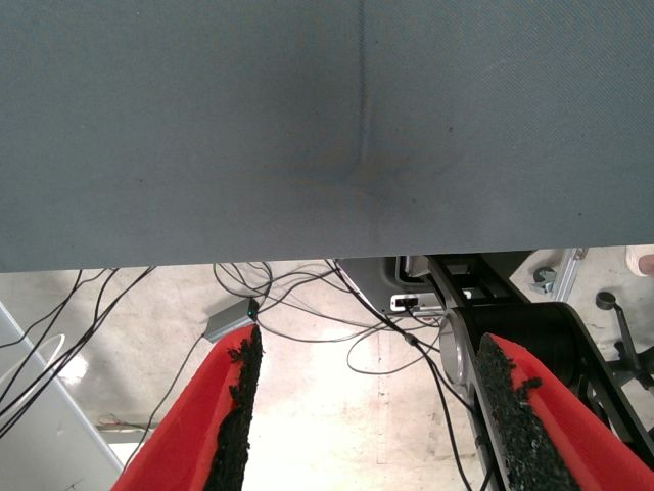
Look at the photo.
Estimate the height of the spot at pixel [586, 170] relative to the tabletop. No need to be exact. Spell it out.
Zero centimetres.
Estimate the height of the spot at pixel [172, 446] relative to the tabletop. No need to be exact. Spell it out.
Seventeen centimetres.
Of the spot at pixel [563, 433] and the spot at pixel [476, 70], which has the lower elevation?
The spot at pixel [476, 70].
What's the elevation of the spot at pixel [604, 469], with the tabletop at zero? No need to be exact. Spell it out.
Eighteen centimetres.
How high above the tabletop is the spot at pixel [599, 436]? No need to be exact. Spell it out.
Seventeen centimetres.
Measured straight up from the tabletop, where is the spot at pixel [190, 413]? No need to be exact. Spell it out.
Seventeen centimetres.
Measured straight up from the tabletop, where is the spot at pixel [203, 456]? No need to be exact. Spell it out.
Eighteen centimetres.
